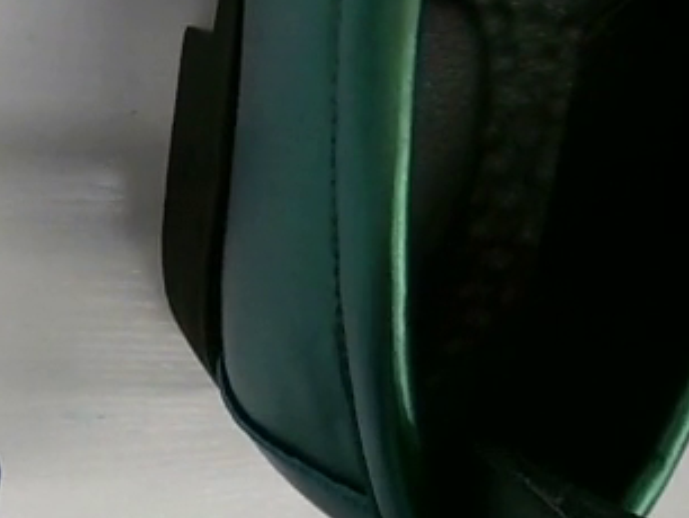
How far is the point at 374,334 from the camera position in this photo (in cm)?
12.1

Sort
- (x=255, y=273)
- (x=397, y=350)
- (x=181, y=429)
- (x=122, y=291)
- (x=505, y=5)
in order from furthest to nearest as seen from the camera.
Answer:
(x=181, y=429)
(x=122, y=291)
(x=505, y=5)
(x=255, y=273)
(x=397, y=350)

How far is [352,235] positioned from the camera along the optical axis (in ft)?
0.396

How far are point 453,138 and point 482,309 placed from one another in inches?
1.45

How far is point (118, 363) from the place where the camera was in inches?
8.30

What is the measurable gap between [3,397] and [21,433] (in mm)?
12

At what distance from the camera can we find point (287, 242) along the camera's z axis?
13.7 cm

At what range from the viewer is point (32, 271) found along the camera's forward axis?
19.1 cm

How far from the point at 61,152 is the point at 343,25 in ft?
0.287

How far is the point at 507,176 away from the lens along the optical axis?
18.5 cm

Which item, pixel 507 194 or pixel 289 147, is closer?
pixel 289 147

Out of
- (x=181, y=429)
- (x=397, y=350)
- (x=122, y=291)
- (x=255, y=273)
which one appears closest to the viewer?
(x=397, y=350)

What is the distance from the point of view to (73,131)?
0.182 meters

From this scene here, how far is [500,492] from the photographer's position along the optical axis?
0.126 metres

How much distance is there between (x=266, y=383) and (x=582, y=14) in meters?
0.092

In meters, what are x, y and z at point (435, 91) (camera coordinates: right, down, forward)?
(0.017, -0.032, 0.175)

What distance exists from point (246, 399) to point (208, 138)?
2.12 inches

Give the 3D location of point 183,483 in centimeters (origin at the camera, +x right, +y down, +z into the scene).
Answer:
(-4.4, 6.2, 23.6)

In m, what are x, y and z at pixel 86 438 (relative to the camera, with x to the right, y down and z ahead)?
(-0.066, 0.046, 0.217)

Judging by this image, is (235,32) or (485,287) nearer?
(235,32)

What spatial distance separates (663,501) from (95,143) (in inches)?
9.94

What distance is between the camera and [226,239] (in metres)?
0.163

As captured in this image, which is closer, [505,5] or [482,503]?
[482,503]
